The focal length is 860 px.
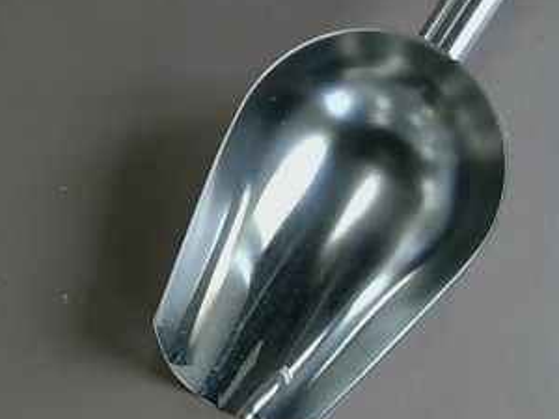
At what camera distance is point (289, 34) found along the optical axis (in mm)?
356

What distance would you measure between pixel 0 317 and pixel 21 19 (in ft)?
0.39

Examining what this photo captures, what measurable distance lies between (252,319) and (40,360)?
0.08 meters

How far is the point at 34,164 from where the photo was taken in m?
0.33

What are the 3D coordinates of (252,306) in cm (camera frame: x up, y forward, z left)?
(-3.5, 31.4, 1.0)

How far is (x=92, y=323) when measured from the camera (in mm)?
324

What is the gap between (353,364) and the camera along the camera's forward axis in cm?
30.9

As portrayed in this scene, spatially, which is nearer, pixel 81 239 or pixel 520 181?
pixel 81 239

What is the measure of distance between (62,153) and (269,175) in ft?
0.28

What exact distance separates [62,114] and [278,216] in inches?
3.79

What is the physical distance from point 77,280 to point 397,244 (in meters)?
0.12

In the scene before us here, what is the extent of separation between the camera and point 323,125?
0.33 meters

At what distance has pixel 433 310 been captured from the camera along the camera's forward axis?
13.41 inches

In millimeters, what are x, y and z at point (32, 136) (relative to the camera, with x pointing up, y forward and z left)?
(29, 335, 97)

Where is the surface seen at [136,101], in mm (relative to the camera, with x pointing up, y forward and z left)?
(43, 343, 57)

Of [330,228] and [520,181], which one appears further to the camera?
[520,181]

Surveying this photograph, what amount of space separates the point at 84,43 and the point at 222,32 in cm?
5.5

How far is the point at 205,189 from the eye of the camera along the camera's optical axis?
0.30m

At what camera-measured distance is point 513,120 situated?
1.182 feet

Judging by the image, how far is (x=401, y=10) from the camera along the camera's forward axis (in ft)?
1.19

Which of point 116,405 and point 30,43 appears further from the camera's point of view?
point 30,43
